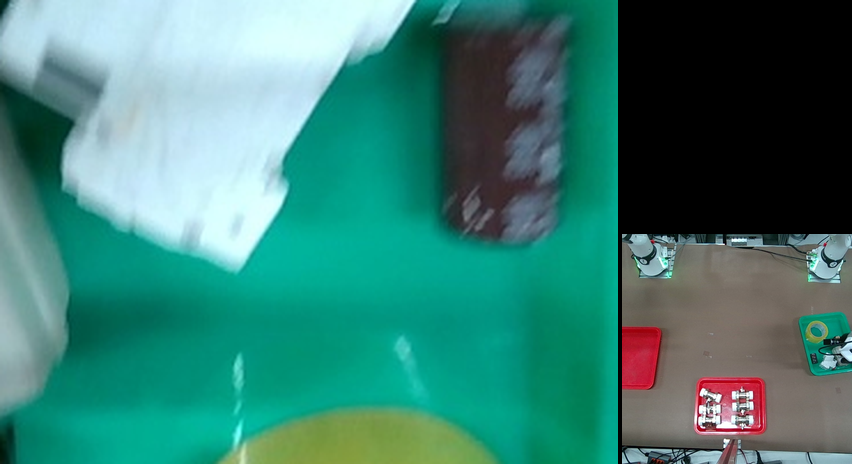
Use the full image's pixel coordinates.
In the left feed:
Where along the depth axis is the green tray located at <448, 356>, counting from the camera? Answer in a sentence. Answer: It's roughly 250 mm from the lens.
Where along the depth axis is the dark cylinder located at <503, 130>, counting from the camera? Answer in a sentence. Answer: It's roughly 195 mm from the lens.
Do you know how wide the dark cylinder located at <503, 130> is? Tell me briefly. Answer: Around 27 mm across.
